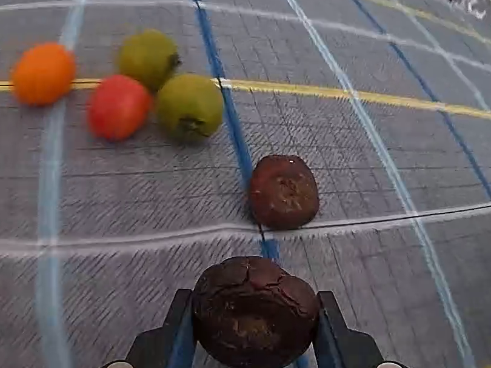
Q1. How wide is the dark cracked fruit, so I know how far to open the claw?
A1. 38mm

